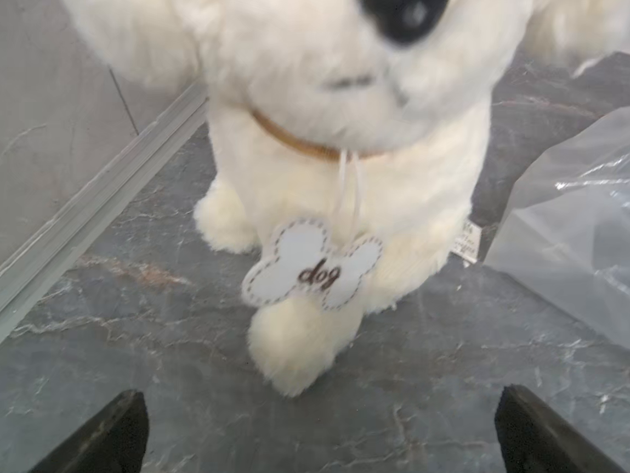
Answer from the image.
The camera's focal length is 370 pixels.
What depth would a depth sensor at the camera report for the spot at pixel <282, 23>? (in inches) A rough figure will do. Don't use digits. three inches
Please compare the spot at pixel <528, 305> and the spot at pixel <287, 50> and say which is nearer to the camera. the spot at pixel <287, 50>
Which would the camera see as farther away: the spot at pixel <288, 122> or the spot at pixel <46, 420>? the spot at pixel <46, 420>
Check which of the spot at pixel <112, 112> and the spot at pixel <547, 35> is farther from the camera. the spot at pixel <112, 112>
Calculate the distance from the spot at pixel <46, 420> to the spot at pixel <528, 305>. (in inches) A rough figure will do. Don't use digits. ten inches
